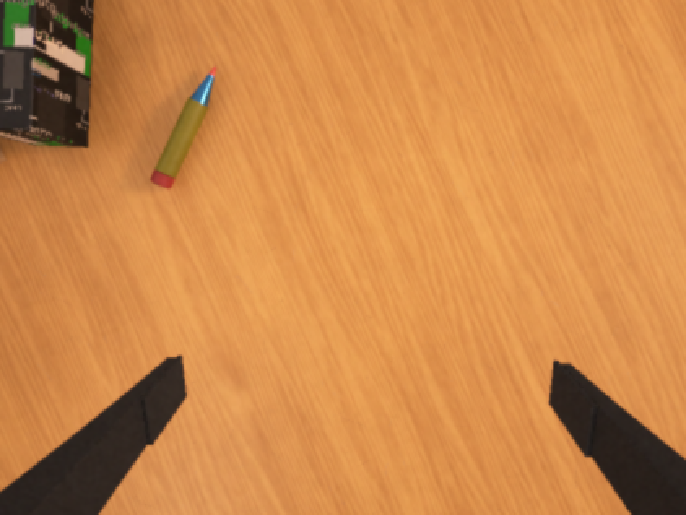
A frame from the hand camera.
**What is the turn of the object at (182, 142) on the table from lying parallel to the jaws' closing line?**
Approximately 63°

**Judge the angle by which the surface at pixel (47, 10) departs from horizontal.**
Approximately 90°

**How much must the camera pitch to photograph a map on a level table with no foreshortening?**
Approximately 5°

